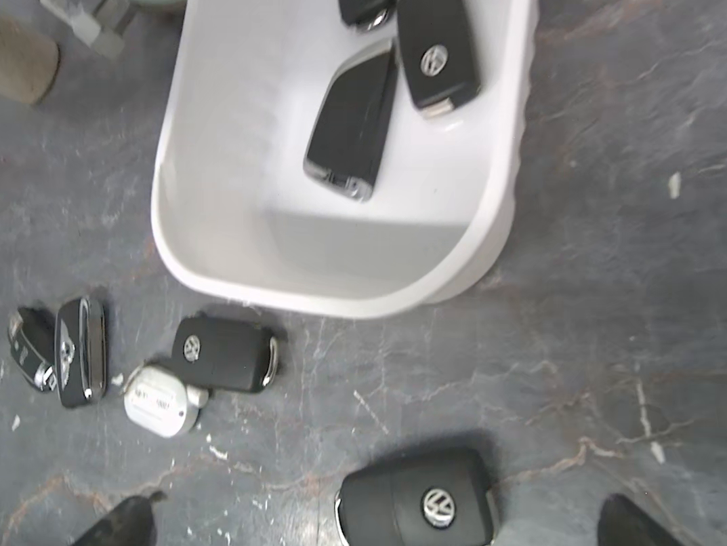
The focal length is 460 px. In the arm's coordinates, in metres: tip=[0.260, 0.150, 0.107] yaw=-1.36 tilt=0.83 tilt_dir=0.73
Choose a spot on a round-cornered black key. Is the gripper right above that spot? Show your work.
Round-cornered black key: pixel (415, 508)
Spot straight below the gripper: (500, 437)
Gap right in the image ~ -0.029 m
Gap up in the image ~ -0.024 m
Image right, in the arm's axes = (cos(yaw), sin(yaw)) = (cos(-1.36), sin(-1.36)) = (0.209, -0.978)
Image up, in the arm's axes = (-sin(yaw), cos(yaw)) = (0.978, 0.209)
Move = gap right * image right + gap up * image up = -0.029 * (0.209, -0.978) + (-0.024) * (0.978, 0.209) = (-0.030, 0.023) m
Goal = tip + move = (0.260, 0.150) + (-0.030, 0.023) = (0.230, 0.173) m
Distance to move = sqrt((-0.030)**2 + 0.023**2) = 0.038 m
Lined up (within 0.02 m)? 0.038 >= 0.02, so no
